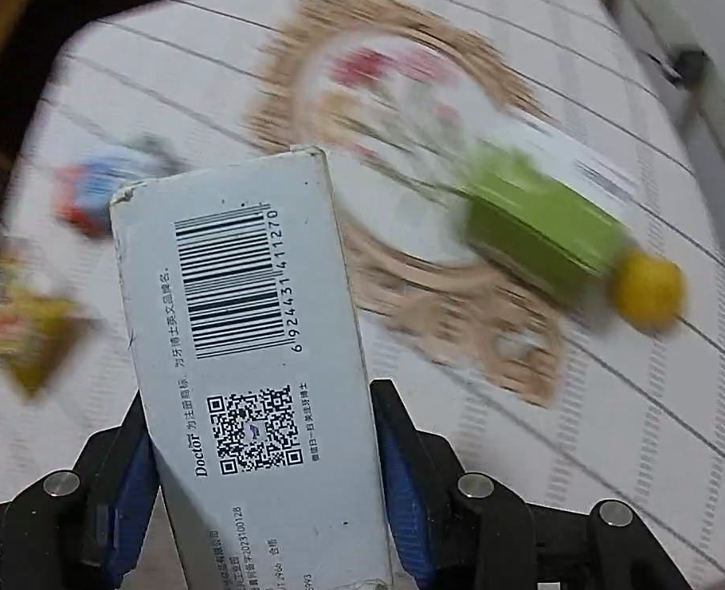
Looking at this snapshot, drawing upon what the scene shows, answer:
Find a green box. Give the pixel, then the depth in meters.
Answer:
(542, 226), 0.232 meters

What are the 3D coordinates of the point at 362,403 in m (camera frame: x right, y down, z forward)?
(0.000, 0.022, 0.101)

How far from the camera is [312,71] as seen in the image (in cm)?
36.1

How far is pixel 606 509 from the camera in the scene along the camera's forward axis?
2.97 inches

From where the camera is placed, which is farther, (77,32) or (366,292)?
(77,32)

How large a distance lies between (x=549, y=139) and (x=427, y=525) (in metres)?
0.230

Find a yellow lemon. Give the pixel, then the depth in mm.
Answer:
(648, 285), 247 mm

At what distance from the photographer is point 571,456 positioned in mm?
246

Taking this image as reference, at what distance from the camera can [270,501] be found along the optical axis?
96 mm

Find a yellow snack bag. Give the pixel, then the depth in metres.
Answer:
[29, 329], 0.270 metres

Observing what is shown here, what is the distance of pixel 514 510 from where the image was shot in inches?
2.94

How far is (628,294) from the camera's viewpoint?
25.5 centimetres

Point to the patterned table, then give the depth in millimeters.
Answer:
(550, 401), 259 millimeters

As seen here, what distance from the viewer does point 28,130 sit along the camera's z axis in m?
0.975

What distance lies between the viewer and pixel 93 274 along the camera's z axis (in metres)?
0.315

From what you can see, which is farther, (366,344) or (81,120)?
(81,120)

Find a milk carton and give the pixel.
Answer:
[104,194]

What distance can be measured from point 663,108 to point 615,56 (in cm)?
6.1

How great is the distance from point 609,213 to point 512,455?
13.6 centimetres

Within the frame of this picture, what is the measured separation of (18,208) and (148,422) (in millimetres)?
373

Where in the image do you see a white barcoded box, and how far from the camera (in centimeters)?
(248, 329), 9.6 centimeters

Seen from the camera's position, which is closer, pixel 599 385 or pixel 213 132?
pixel 599 385

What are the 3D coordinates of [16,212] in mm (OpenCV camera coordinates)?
(-298, -70, 346)
